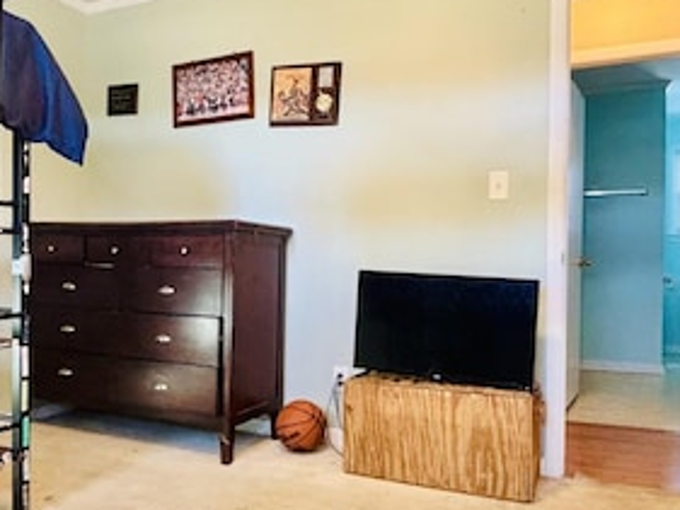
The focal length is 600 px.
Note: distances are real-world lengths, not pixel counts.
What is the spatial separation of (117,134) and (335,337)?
188 centimetres

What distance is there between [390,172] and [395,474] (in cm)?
141

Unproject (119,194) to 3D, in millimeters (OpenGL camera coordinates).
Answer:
(-1378, 368, -3616)

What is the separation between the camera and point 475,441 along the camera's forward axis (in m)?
2.39

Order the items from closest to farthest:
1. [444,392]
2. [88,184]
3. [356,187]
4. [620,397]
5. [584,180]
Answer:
[444,392]
[356,187]
[88,184]
[620,397]
[584,180]

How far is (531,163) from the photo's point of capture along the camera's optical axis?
2.74 metres

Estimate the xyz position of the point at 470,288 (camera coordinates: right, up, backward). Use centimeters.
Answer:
(54, -15, -264)

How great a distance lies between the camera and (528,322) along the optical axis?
8.32 ft

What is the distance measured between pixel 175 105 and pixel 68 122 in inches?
56.3

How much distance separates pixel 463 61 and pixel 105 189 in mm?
2231

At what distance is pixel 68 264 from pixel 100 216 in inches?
30.0

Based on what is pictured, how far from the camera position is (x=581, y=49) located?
385 centimetres

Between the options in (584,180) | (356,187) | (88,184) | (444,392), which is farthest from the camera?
(584,180)

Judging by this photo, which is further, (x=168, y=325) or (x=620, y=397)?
(x=620, y=397)

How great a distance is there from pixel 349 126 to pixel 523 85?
32.9 inches

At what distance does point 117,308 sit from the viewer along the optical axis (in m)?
2.85

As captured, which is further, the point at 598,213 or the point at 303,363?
the point at 598,213

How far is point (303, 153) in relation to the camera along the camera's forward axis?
3.17 meters

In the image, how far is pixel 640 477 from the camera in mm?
2684

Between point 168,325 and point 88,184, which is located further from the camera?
point 88,184

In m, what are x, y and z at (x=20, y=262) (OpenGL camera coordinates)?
(-1.10, -0.03, -1.96)

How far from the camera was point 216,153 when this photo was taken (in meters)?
3.38

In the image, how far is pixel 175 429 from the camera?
3120 millimetres
